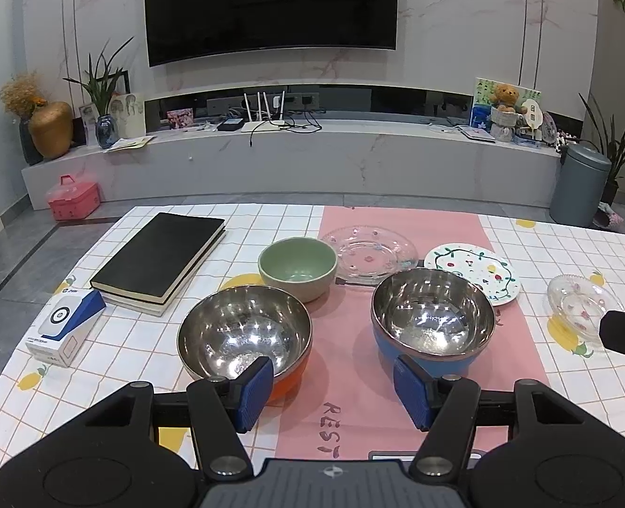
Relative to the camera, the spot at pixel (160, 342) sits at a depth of 39 centimetres.
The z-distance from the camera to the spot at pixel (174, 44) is 141 centimetres.
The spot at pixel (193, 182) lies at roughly 166 centimetres from the camera.
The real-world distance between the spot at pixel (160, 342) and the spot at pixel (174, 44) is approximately 162 centimetres.
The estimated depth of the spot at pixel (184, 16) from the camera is 133 centimetres.
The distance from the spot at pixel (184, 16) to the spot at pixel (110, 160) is 83 centimetres.
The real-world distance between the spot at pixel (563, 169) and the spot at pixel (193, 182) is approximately 182 centimetres.
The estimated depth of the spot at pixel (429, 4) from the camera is 130 centimetres.
